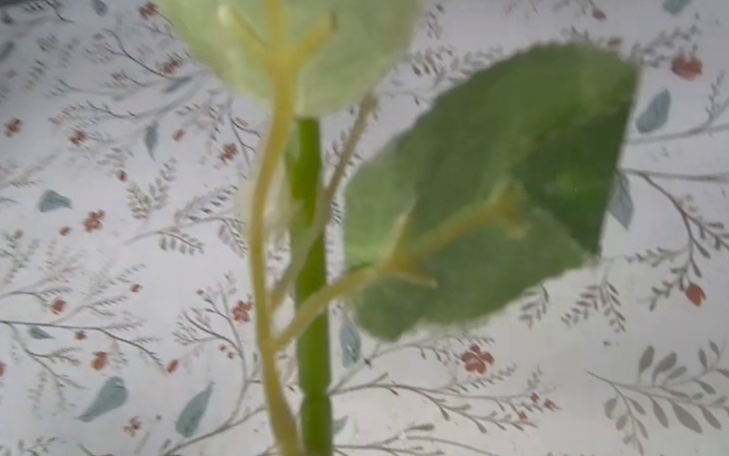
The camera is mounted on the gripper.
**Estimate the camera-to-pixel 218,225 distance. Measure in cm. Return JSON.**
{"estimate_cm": 38.7}

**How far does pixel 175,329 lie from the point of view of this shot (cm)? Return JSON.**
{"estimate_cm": 36.1}

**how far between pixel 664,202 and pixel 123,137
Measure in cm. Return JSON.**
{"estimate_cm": 36.5}

